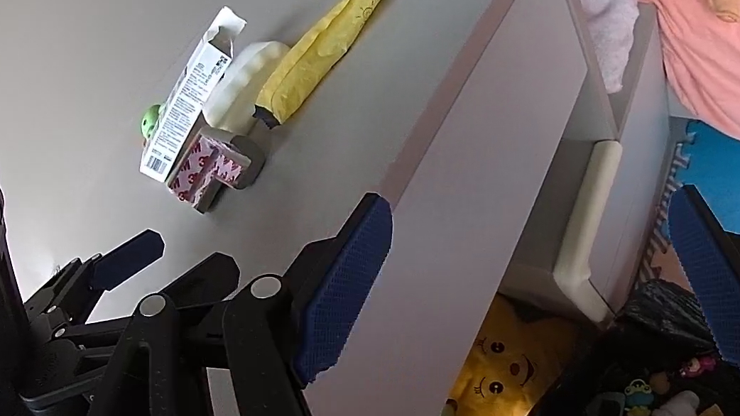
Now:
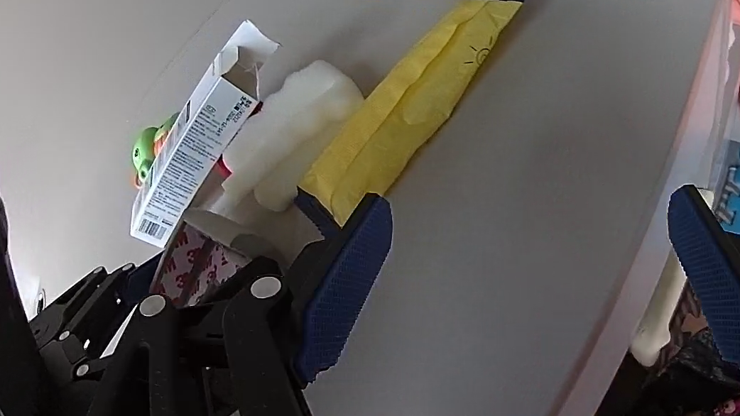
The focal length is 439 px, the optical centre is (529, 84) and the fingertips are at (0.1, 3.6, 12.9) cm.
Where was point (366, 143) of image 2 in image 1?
[293, 66]
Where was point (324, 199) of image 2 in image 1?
[267, 103]
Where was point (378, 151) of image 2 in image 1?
[300, 70]
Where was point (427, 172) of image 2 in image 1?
[332, 87]
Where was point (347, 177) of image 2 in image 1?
[281, 86]
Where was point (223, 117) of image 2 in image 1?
[209, 71]
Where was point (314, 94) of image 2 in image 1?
[264, 46]
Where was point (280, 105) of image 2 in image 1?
[241, 58]
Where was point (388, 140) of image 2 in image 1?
[307, 64]
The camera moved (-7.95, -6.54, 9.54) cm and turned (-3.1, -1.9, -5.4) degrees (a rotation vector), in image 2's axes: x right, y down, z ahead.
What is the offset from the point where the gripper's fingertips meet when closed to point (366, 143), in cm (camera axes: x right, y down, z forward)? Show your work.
Same point in image 1: (293, 66)
Lens distortion: too large to triangulate
Depth ≈ 17.3 cm
Right of the camera ≈ -6.8 cm
Down from the camera ≈ 2.5 cm
Offset = (right, down, depth) - fingertips = (-6.8, 2.5, 17.3) - (0.1, 3.6, 12.9) = (-6.9, -1.1, 4.4) cm
Would closing now pinch that exact spot? no
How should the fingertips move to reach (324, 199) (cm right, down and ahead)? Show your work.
Same point in image 1: (267, 103)
Lens distortion: too large to triangulate
Depth ≈ 16.3 cm
Right of the camera ≈ -8.5 cm
Down from the camera ≈ 4.8 cm
Offset = (right, down, depth) - fingertips = (-8.5, 4.8, 16.3) - (0.1, 3.6, 12.9) = (-8.6, 1.2, 3.4) cm
Would closing now pinch that exact spot? no
